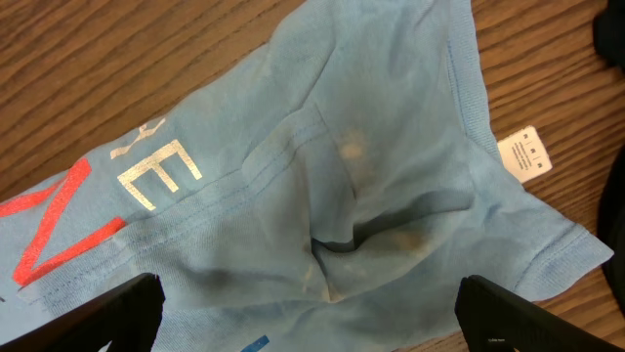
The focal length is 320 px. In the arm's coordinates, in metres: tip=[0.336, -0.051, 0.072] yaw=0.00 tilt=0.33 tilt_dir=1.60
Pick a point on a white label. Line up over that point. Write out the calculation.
White label: pixel (521, 148)
Going straight down, the gripper lands at: (310, 233)
Gap right in the image ≈ 0.113 m
Gap up in the image ≈ 0.043 m
Image right, in the arm's axes = (cos(yaw), sin(yaw)) = (cos(0.00), sin(0.00)) = (1.000, 0.000)
Image up, in the arm's axes = (-sin(yaw), cos(yaw)) = (0.000, 1.000)
Move = gap right × image right + gap up × image up = 0.113 × (1.000, 0.000) + 0.043 × (0.000, 1.000) = (0.113, 0.043) m
Target = tip + move = (0.336, -0.051) + (0.113, 0.043) = (0.449, -0.008) m
Length of the move = √(0.113² + 0.043²) = 0.121 m
Lined up before moving (within 0.02 m)? 0.121 ≥ 0.02, so no
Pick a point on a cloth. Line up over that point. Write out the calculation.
Cloth: pixel (313, 197)
Going straight down, the gripper lands at: (310, 233)
Gap right in the image ≈ 0.001 m
Gap up in the image ≈ 0.018 m
Image right, in the arm's axes = (cos(yaw), sin(yaw)) = (cos(0.00), sin(0.00)) = (1.000, 0.000)
Image up, in the arm's axes = (-sin(yaw), cos(yaw)) = (0.000, 1.000)
Move = gap right × image right + gap up × image up = 0.001 × (1.000, 0.000) + 0.018 × (0.000, 1.000) = (0.001, 0.018) m
Target = tip + move = (0.336, -0.051) + (0.001, 0.018) = (0.337, -0.033) m
Length of the move = √(0.001² + 0.018²) = 0.018 m
Lined up before moving (within 0.02 m)? 0.018 < 0.02, so yes
